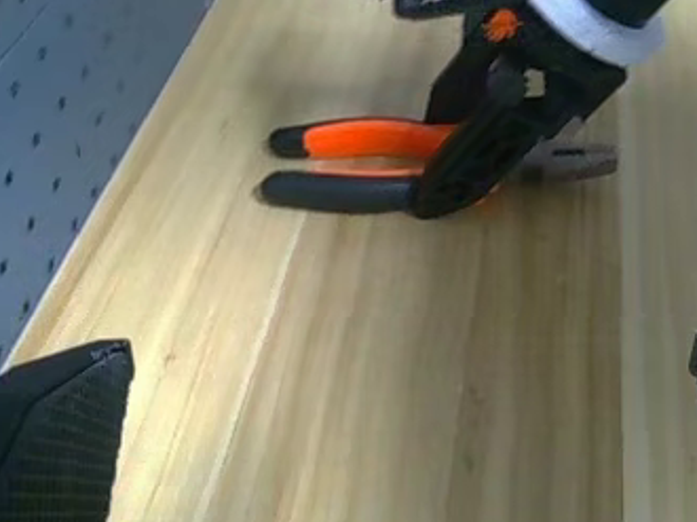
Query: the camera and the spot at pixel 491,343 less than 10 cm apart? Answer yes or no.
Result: no
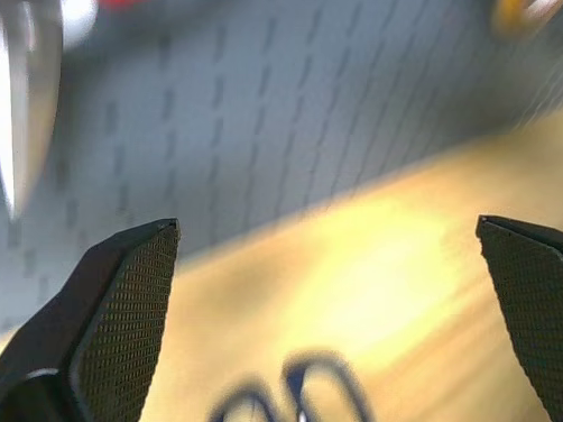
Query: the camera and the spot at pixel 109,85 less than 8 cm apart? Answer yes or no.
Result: no
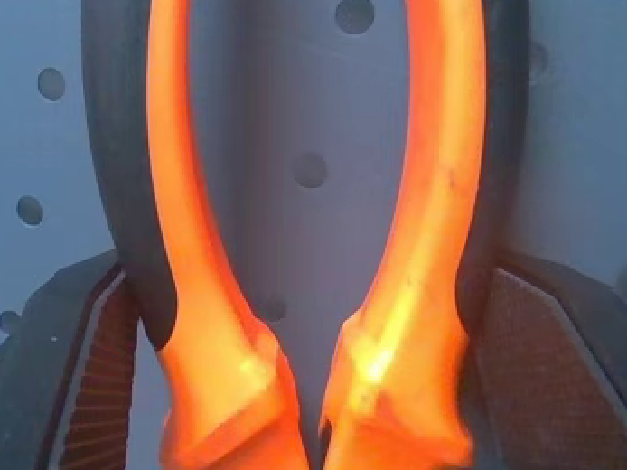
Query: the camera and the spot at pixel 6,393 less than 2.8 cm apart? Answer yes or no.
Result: no
